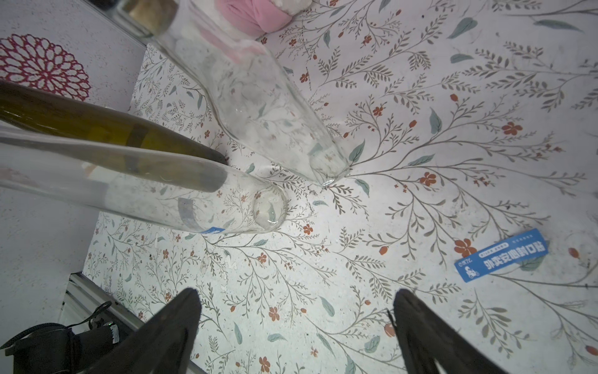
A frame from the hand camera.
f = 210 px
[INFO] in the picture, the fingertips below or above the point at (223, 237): below
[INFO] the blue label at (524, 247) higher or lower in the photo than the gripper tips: higher
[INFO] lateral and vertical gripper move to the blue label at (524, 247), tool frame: right: 21.7 centimeters and down: 5.3 centimeters
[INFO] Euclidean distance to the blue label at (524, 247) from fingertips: 24.1 centimeters
